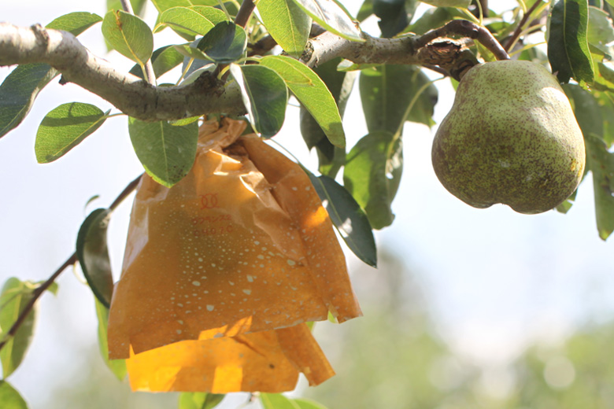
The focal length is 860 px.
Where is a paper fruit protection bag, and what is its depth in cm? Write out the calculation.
Pixel: (229, 274)
Edge pixels: (194, 390), (267, 145)
Apparent span = √((267 − 194)² + (390 − 145)²) = 256 px
Real span ≈ 14.6 cm
Depth = focal length × real span / apparent span = 860 × 14.6 / 256 = 49.0 cm
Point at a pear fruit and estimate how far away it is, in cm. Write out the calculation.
Pixel: (509, 139)
Edge pixels: (482, 64), (538, 211)
Apparent span = √((538 − 482)² + (211 − 64)²) = 157 px
Real span ≈ 8.6 cm
Depth = focal length × real span / apparent span = 860 × 8.6 / 157 = 47.1 cm
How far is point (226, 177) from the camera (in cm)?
49.8
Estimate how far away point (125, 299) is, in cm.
48.8
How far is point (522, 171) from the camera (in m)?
0.459
